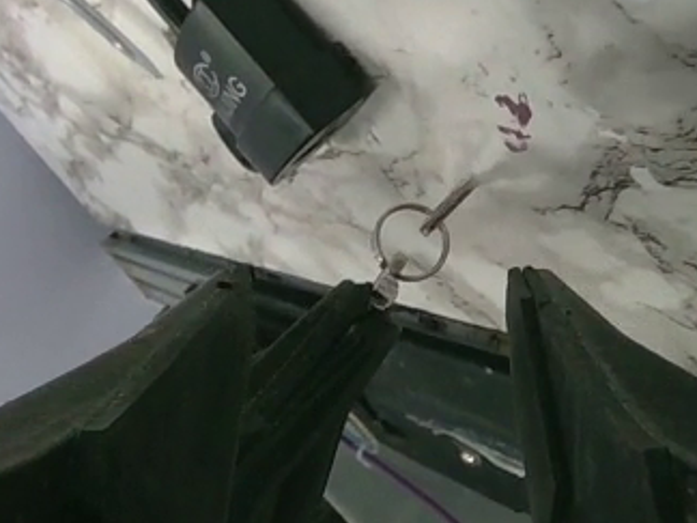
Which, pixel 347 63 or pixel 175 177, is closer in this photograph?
pixel 347 63

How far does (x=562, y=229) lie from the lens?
0.705 feet

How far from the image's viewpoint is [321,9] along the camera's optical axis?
0.717 ft

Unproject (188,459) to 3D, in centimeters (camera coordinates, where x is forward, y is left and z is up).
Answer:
(10.8, 1.9, -2.4)

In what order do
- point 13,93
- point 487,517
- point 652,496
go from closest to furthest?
point 652,496, point 487,517, point 13,93

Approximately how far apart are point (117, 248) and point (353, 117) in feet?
1.74

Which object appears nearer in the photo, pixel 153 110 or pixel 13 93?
pixel 153 110

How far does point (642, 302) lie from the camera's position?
0.700ft

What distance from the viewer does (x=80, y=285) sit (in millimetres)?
783

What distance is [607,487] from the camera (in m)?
0.07

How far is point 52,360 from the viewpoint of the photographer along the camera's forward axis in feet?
2.56

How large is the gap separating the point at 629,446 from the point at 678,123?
0.10m

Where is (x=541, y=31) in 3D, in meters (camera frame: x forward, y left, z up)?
(0.164, -0.039, 0.046)

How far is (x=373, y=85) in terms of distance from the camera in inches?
8.97

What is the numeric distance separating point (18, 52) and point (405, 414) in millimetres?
302

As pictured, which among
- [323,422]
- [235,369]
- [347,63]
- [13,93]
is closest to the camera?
[235,369]

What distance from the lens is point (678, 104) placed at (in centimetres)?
15.2

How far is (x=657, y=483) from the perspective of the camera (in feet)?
0.19

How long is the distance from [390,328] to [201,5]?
0.330 ft

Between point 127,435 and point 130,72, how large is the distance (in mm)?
312

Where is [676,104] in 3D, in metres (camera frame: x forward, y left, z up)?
(0.152, -0.062, 0.029)

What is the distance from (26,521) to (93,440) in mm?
16

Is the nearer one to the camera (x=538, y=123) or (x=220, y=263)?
(x=538, y=123)
